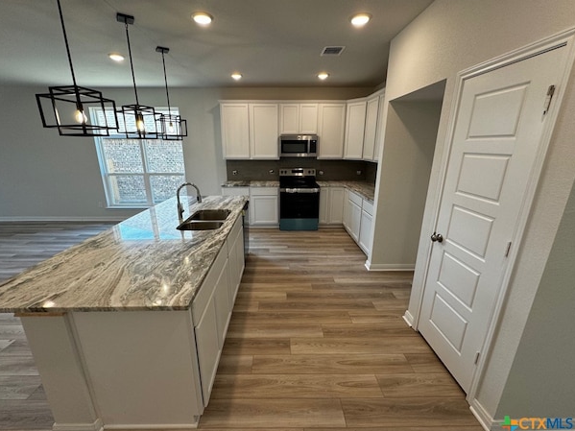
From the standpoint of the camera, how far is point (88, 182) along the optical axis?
5.03 meters

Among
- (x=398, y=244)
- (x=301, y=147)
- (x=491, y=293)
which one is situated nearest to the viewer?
(x=491, y=293)

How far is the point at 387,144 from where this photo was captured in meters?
2.74

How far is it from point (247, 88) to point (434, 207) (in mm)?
4125

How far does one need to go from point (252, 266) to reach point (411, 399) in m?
2.20

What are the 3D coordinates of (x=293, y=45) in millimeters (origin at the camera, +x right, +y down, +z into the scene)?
(57, -1902, 2624)

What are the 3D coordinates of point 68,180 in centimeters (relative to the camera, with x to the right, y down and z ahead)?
(-481, -75, 497)

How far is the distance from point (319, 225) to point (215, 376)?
11.3ft

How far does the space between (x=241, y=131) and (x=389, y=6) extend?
10.2ft

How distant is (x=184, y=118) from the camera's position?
4.68 meters

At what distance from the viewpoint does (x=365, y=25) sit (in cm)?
219

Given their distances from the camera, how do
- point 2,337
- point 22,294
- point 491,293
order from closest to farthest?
point 22,294 → point 491,293 → point 2,337

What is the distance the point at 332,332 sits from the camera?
2.14m

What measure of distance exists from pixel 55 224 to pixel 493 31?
7318 millimetres

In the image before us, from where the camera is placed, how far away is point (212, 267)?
5.18 feet

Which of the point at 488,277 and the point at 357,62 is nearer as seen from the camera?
the point at 488,277

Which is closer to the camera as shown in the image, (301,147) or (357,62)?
(357,62)

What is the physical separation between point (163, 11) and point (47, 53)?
6.92 feet

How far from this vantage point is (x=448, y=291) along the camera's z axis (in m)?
1.76

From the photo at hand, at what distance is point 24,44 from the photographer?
252 cm

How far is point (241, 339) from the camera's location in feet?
6.69

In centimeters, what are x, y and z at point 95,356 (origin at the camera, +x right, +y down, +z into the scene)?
(-102, 75, 121)

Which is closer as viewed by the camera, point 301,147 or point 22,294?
point 22,294
